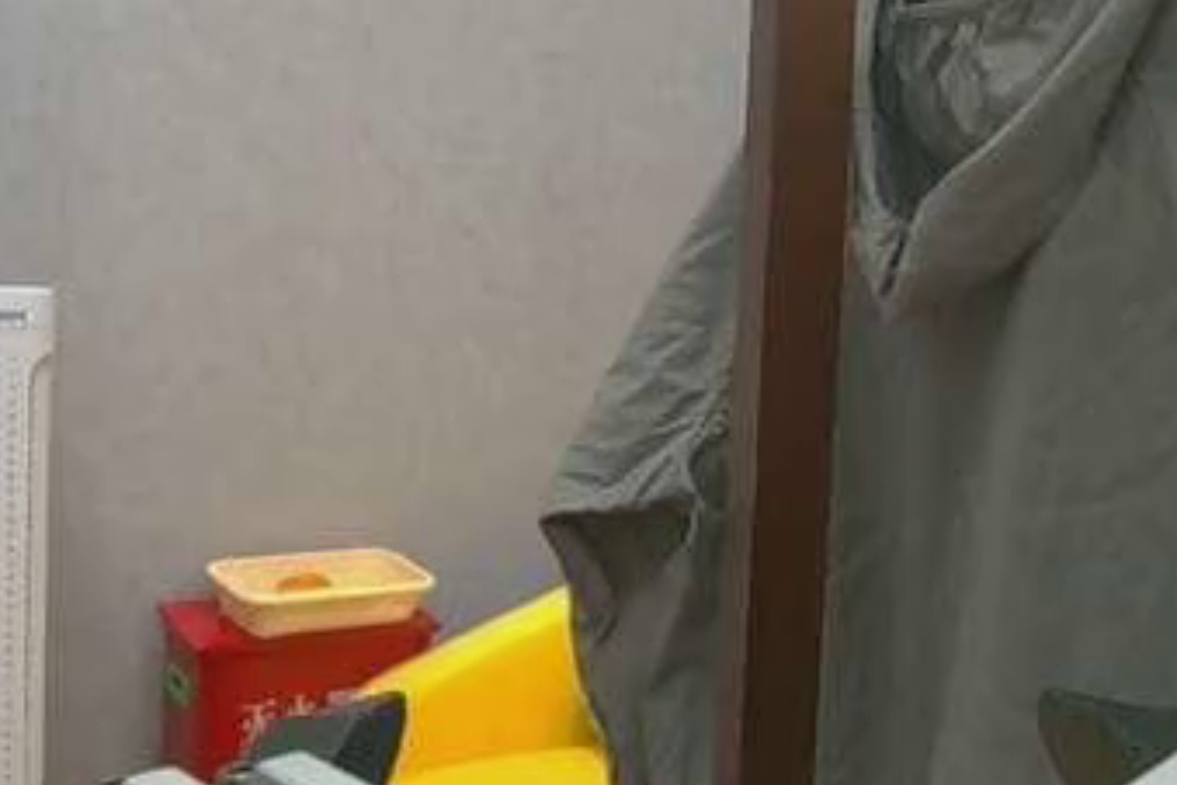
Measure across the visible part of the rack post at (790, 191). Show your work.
Actual span ≈ 4.2 cm
Edges: (746, 189), (844, 194)
Span in the image = √((844 − 746)² + (194 − 189)²) = 98 px
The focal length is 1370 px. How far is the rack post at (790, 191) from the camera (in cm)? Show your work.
Depth = focal length × actual span ÷ span in the image = 1370 × 4.2 ÷ 98 = 58.7 cm
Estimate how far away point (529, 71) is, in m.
2.213
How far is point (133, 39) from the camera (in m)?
1.869
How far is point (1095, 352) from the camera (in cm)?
51.2
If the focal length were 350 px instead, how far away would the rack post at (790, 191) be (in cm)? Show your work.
Depth = focal length × actual span ÷ span in the image = 350 × 4.2 ÷ 98 = 15.0 cm
